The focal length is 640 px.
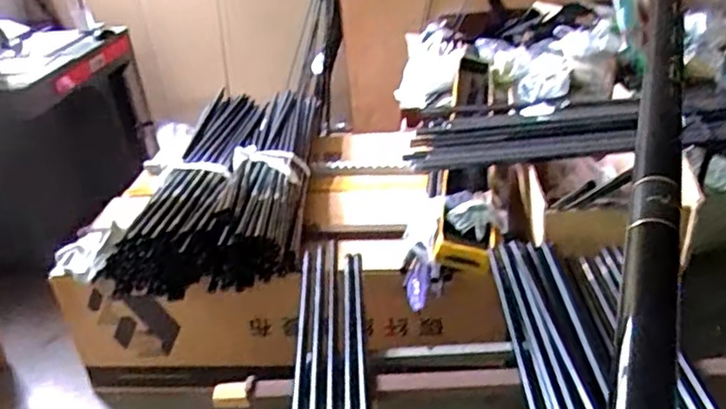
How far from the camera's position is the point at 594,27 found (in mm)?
2216

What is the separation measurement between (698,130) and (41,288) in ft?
6.471

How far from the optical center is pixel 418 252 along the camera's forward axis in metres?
1.482

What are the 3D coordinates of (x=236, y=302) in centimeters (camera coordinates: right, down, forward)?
(-30.7, 23.7, 154.4)

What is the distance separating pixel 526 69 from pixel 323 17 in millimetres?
974

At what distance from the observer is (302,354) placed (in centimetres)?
116.0

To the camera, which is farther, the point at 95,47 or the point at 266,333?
the point at 95,47

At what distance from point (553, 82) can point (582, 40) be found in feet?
0.784

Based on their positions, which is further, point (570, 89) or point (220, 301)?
point (570, 89)

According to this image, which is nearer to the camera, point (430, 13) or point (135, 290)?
point (135, 290)

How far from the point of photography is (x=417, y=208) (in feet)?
5.396

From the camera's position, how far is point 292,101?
2.142m

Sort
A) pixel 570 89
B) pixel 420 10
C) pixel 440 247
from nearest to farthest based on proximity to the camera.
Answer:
pixel 440 247
pixel 570 89
pixel 420 10

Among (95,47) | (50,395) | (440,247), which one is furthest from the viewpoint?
(95,47)

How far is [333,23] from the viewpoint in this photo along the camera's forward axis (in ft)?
9.176

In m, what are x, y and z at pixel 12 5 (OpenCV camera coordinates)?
(-1.265, -0.718, 2.300)

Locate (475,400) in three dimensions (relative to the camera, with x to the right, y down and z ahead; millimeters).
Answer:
(275, 478, 1551)

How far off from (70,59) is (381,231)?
131.7 centimetres

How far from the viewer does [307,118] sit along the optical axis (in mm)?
2005

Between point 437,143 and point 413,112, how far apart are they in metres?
0.483

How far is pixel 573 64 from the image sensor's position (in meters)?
2.131

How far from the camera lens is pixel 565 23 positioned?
2.255m

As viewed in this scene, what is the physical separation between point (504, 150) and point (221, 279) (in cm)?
78.2
